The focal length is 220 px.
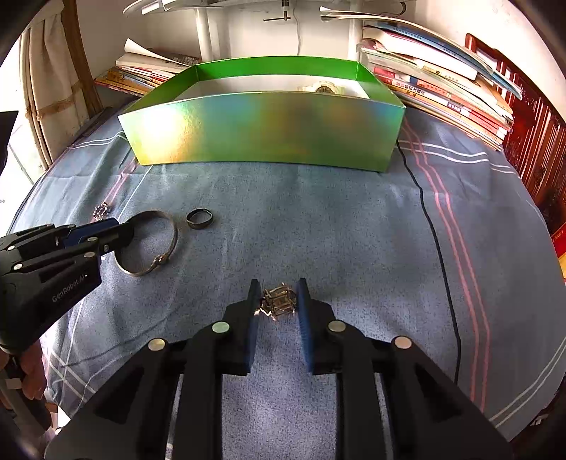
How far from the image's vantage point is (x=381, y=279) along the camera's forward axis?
5.15 inches

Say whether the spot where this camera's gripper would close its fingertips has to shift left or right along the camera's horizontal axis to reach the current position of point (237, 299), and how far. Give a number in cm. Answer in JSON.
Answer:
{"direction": "left", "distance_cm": 2.7}

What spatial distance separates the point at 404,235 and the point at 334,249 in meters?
0.061

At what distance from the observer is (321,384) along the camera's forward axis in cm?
9.5

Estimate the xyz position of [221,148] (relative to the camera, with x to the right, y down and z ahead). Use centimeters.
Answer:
(-5.5, -7.9, 19.2)

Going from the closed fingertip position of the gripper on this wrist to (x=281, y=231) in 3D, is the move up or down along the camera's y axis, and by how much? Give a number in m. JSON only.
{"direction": "up", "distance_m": 0.036}

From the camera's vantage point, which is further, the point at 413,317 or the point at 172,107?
the point at 172,107

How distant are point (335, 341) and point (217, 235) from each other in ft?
0.378

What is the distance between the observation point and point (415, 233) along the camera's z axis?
0.495 feet

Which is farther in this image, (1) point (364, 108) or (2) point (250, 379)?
(1) point (364, 108)

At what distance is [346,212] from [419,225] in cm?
6.5

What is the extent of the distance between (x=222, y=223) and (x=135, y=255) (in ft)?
0.258

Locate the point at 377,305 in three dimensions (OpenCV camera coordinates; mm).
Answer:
(61, 47, 121)

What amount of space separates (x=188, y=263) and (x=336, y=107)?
0.162 metres

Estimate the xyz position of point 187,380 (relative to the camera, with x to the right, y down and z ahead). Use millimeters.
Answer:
(-26, 43, 48)

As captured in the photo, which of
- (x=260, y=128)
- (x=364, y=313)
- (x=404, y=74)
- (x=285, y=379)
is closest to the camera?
(x=285, y=379)

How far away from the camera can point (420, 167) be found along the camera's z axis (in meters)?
0.199

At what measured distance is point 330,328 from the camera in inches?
2.91

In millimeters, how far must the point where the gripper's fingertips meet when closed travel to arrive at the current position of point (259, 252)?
32

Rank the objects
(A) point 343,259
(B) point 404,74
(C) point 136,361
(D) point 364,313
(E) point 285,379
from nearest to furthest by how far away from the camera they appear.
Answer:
(C) point 136,361 → (E) point 285,379 → (D) point 364,313 → (A) point 343,259 → (B) point 404,74

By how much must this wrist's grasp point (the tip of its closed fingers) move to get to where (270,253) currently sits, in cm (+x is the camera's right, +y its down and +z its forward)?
(-0.7, -2.1, 1.8)

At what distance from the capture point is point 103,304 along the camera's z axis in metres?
0.121

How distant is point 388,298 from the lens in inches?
4.85

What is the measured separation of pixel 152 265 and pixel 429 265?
0.677ft

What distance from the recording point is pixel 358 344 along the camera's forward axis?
0.065 m

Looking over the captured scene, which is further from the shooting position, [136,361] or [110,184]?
[110,184]

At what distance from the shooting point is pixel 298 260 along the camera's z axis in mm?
143
